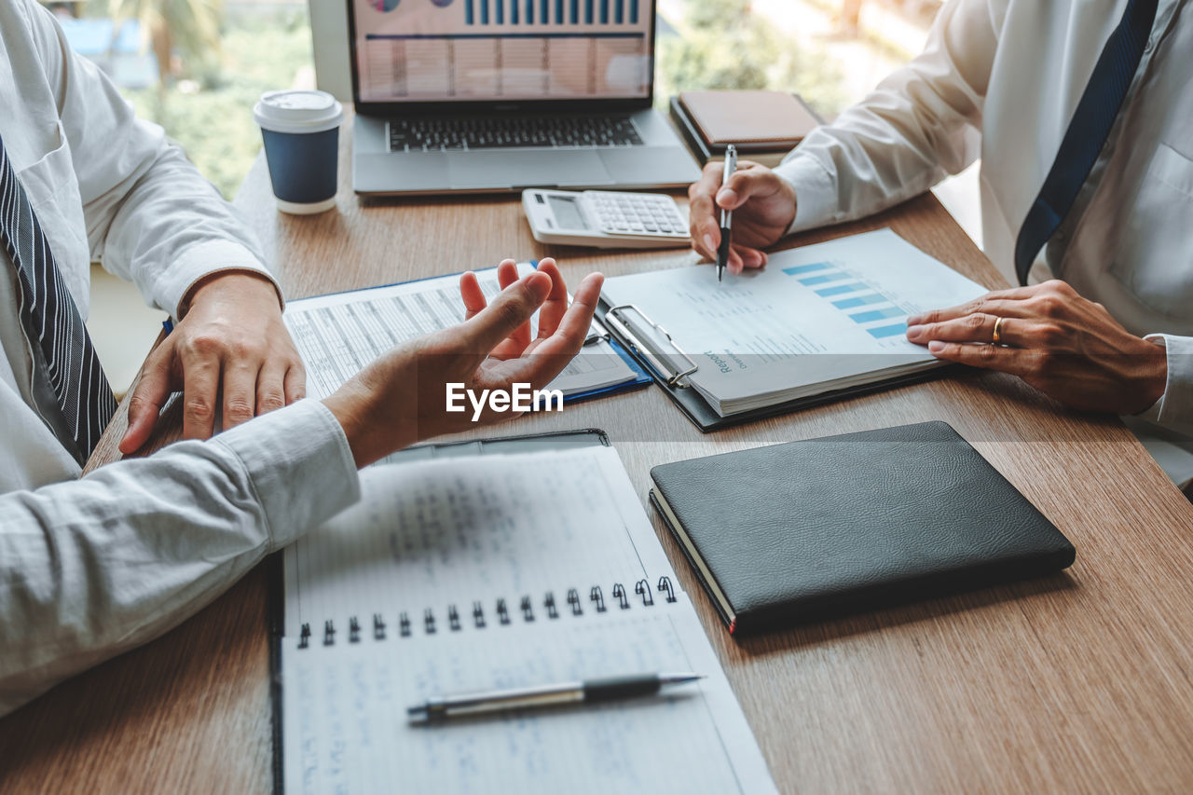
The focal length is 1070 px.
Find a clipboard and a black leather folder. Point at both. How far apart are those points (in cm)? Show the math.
Clipboard: at (685, 365), depth ≈ 69.7 cm
Black leather folder: at (851, 523), depth ≈ 57.2 cm
Gap in the image plane ≈ 11.8 cm
Depth gap = 69.7 − 57.2 = 12.5 cm
Distance = √(gap in the image plane² + depth gap²) = √(11.8² + 12.5²) = 17.2 cm
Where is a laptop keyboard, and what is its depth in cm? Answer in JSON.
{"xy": [508, 134], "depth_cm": 101.7}
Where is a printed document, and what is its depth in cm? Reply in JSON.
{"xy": [792, 319], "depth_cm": 75.1}
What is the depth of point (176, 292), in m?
0.721
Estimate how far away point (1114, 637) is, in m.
0.545
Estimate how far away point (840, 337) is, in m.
0.733
